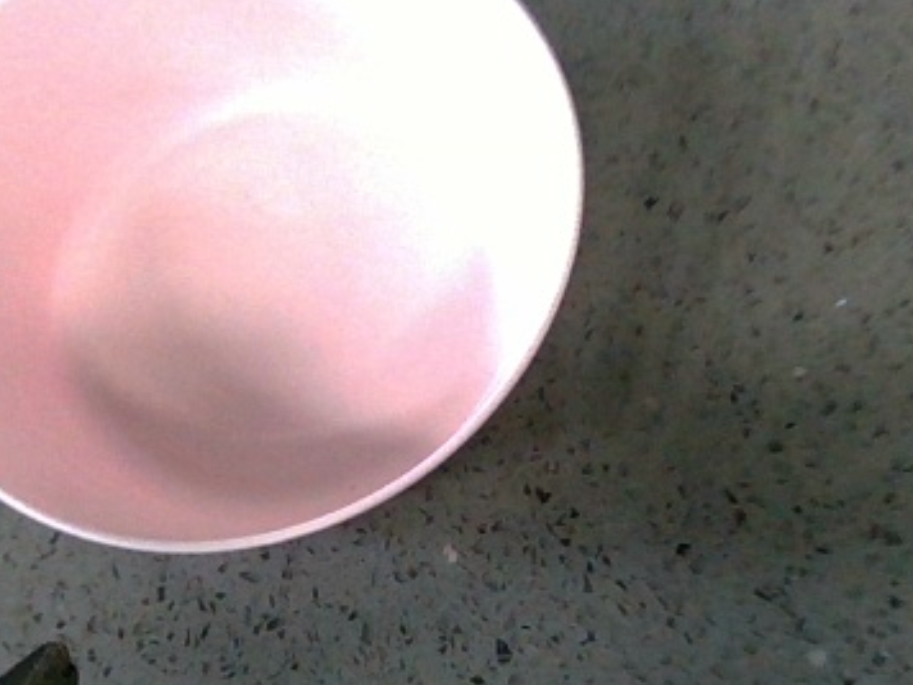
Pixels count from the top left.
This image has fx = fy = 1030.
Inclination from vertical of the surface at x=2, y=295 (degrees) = 23
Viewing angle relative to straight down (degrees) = 22
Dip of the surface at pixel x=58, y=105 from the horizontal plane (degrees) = 64
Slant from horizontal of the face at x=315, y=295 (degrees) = 5
